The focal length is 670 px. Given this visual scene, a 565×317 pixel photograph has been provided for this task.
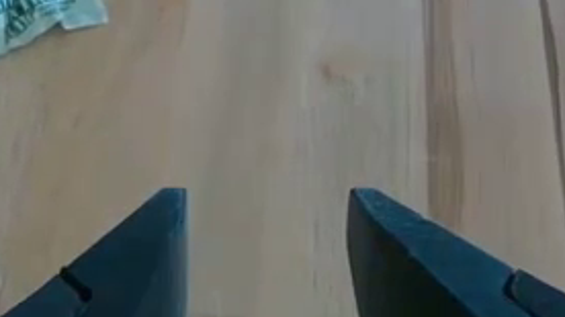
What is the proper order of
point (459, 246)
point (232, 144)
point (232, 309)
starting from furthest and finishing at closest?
point (232, 144) → point (232, 309) → point (459, 246)

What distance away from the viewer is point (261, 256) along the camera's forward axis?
21.1 cm

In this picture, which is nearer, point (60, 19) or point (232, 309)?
point (232, 309)

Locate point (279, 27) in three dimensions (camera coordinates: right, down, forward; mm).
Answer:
(-2, -48, 244)

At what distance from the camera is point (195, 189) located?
218 millimetres

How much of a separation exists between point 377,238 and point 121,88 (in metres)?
0.156

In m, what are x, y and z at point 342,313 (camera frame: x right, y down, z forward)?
(0.017, 0.046, 0.206)

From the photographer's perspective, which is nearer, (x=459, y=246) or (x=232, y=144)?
(x=459, y=246)

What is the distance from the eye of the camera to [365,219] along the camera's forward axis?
9.9 cm

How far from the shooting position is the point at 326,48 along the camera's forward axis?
9.51 inches

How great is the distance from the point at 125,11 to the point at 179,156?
6.3 centimetres

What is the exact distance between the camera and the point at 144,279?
0.239 feet

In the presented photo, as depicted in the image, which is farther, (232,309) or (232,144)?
(232,144)

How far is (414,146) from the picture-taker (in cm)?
22.9

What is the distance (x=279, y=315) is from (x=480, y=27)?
12.8 cm

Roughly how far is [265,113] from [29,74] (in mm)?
85

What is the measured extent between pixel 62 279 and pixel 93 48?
17.8 centimetres

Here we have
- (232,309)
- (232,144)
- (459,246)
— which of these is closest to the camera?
(459,246)

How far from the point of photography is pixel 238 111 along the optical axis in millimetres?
230

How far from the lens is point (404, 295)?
0.088 metres

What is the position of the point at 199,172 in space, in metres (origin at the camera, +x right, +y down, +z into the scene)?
(-0.028, 0.005, 0.220)

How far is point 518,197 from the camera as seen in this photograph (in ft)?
0.736
